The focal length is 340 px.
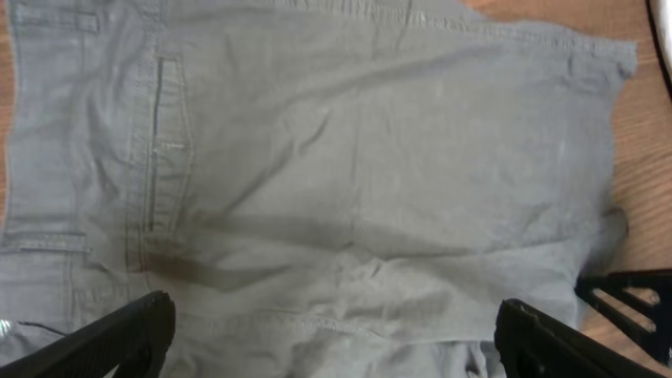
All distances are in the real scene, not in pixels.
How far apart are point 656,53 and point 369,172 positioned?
13.47 inches

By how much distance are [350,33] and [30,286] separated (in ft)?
1.022

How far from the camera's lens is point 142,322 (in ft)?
0.262

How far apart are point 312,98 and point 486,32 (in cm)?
17.9

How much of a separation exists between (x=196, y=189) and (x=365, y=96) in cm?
15.9

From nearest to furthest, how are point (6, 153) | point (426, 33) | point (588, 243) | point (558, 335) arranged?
1. point (558, 335)
2. point (6, 153)
3. point (426, 33)
4. point (588, 243)

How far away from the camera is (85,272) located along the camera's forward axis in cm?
24.9

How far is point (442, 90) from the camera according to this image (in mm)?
308

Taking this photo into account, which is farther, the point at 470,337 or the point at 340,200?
the point at 470,337

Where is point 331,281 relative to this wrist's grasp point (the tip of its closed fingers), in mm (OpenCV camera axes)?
(-5, 43, 191)

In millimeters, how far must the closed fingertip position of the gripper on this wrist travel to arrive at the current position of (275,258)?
190

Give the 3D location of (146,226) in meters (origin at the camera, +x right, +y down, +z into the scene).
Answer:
(-0.146, 0.027, 0.258)

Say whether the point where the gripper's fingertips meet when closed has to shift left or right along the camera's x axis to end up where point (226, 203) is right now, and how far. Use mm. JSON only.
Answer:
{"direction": "left", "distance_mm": 87}

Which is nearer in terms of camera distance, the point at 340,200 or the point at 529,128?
the point at 340,200

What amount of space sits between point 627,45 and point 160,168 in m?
0.465

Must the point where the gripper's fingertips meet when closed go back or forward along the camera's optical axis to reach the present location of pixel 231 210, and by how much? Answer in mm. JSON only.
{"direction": "forward", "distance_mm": 175}

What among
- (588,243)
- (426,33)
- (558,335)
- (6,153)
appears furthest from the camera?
(588,243)

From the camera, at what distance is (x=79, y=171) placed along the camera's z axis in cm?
24.9

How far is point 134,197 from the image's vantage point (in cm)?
25.7

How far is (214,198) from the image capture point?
26.8 cm

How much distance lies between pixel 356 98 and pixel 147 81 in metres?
0.165

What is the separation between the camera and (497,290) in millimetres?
317

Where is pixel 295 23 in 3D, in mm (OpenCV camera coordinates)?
(-35, -138, 282)

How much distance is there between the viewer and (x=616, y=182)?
1.135ft

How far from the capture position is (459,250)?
0.310 m

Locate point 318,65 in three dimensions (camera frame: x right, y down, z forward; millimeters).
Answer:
(-16, -104, 286)
